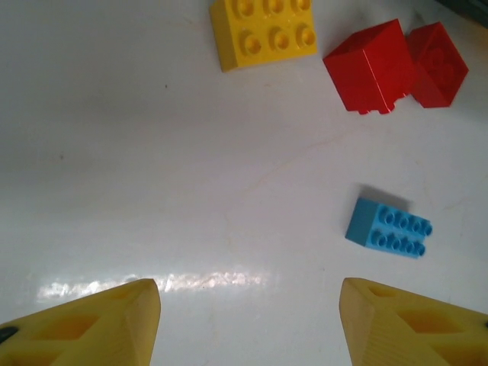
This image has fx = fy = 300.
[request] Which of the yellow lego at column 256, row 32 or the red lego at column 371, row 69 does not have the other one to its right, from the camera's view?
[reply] the red lego
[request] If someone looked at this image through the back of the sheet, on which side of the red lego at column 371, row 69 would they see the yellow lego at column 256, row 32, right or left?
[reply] right
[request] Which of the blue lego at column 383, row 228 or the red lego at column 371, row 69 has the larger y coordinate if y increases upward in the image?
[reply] the red lego
